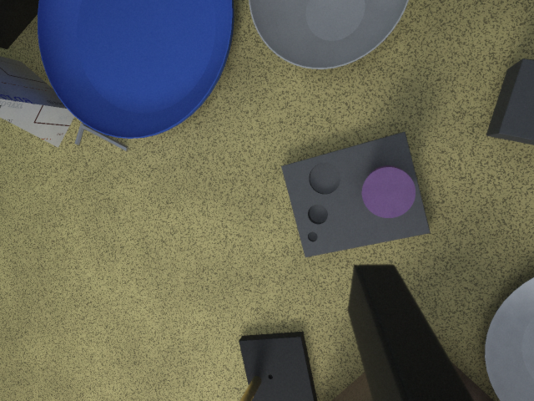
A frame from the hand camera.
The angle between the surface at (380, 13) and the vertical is 38°.
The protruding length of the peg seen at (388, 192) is 4.7 cm.
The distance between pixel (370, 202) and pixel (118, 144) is 28.3 cm.
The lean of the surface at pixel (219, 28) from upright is 68°.
